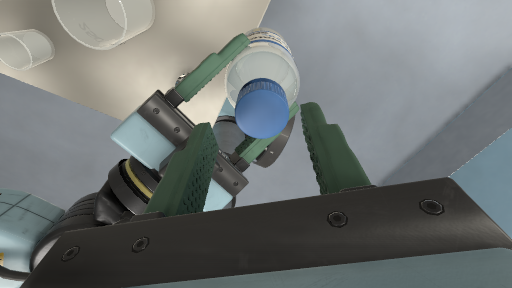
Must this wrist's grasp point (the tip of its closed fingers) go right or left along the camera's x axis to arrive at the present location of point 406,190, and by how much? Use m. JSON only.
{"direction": "right", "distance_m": 0.036}

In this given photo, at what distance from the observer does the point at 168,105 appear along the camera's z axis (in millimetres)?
188

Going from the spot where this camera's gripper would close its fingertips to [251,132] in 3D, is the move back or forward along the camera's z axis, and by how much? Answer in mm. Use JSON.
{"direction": "forward", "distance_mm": 23}

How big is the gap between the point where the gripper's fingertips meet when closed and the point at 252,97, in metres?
0.022

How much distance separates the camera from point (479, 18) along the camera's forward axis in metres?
1.152

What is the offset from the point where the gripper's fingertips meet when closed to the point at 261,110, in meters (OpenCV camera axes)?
(0.003, -0.012, 0.014)

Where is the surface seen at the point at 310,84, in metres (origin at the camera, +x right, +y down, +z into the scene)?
(0.298, -0.325, 1.339)

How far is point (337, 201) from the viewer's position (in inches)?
2.44

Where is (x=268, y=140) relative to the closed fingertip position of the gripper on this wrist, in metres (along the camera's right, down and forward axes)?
(0.011, 0.007, 0.084)

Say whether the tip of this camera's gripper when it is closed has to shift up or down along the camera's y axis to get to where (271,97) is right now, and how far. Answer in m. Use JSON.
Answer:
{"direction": "up", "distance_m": 0.020}

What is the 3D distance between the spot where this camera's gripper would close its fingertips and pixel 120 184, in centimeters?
12.0

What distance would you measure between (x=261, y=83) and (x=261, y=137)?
0.038 metres

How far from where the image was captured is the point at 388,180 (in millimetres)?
1669

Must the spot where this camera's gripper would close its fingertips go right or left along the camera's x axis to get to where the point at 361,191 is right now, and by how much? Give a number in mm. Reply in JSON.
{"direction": "right", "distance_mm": 26}

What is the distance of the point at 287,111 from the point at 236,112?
3.5 centimetres

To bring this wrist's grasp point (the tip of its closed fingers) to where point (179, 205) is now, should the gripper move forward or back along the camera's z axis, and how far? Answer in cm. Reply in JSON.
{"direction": "back", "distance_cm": 5.9}

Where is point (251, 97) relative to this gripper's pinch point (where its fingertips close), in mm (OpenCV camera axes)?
(-4, -20, 9)

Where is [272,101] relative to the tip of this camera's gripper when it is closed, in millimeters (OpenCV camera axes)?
(10, -18, 10)

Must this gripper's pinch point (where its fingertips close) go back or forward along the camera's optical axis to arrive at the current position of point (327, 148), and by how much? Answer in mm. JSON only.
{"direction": "back", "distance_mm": 51}

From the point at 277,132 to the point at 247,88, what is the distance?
0.122 feet
